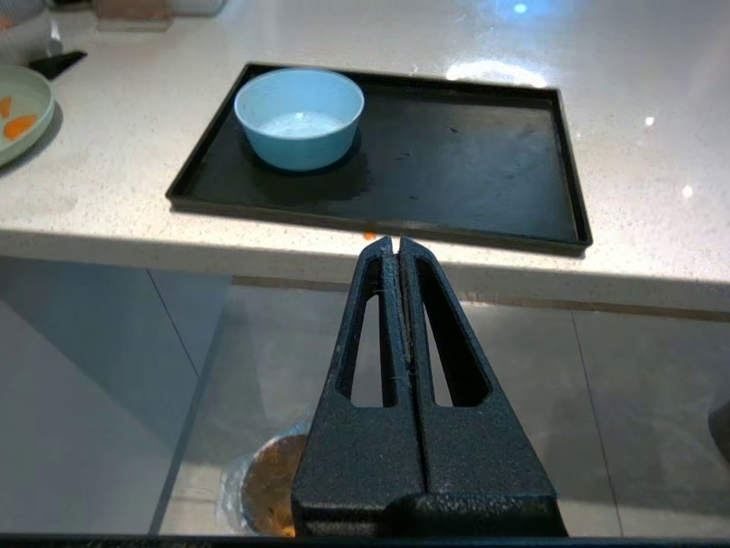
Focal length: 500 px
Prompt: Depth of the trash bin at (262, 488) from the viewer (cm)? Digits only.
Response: 84.6

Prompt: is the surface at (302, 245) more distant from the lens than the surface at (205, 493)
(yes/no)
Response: no

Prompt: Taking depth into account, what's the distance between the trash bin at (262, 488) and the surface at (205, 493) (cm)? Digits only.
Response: 29.6

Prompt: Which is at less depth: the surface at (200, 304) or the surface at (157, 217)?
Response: surface at (157, 217)

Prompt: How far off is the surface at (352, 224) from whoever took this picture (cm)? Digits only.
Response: 41.9

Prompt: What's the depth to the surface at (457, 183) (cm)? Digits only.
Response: 46.6

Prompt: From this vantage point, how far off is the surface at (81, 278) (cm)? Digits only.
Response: 65.6

